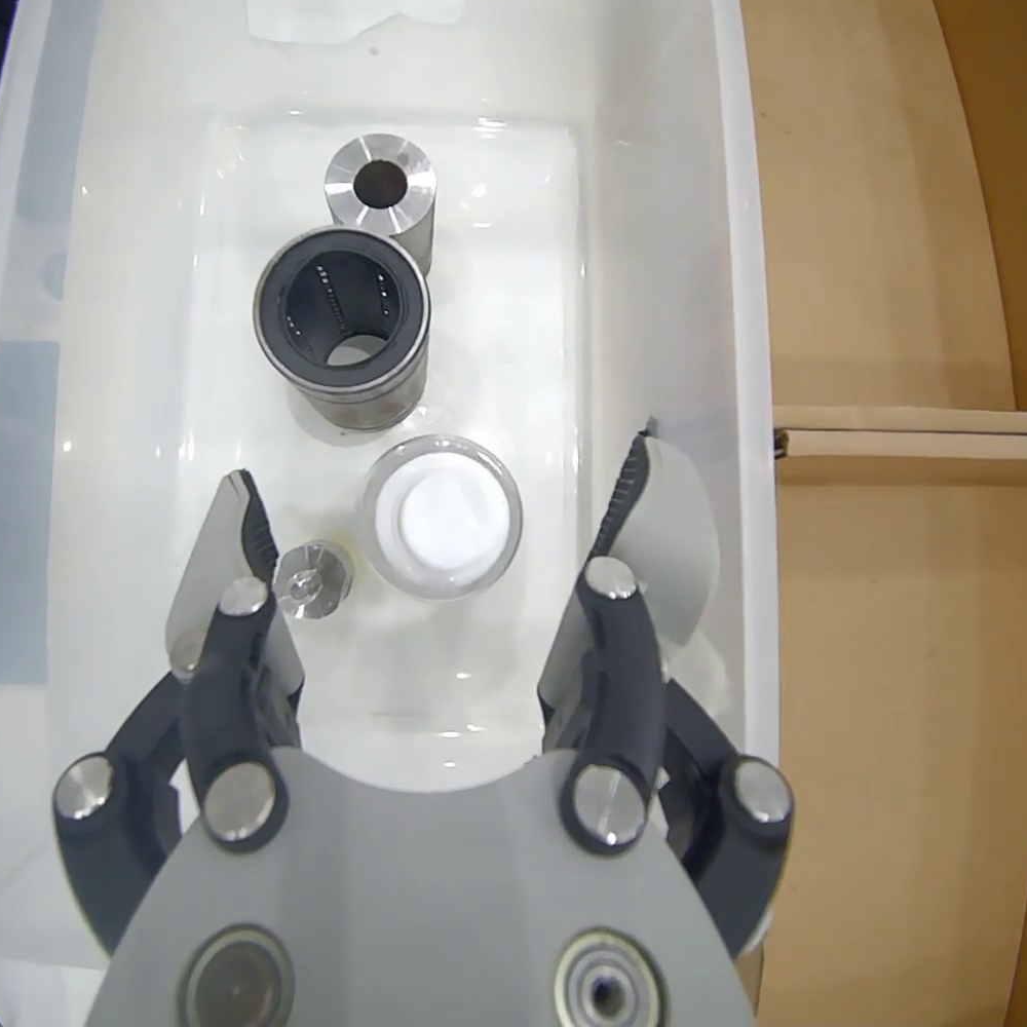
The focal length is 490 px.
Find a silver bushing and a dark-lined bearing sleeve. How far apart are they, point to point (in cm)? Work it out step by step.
Silver bushing: pixel (380, 195), depth ≈ 17.0 cm
Dark-lined bearing sleeve: pixel (342, 328), depth ≈ 19.8 cm
Difference across the image ≈ 4.4 cm
Depth difference = 19.8 − 17.0 = 2.8 cm
Straight-line distance = √(difference across the image² + depth difference²) = √(4.4² + 2.8²) = 5.2 cm
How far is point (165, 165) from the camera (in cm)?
20.3
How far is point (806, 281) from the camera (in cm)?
21.9
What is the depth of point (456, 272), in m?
0.216
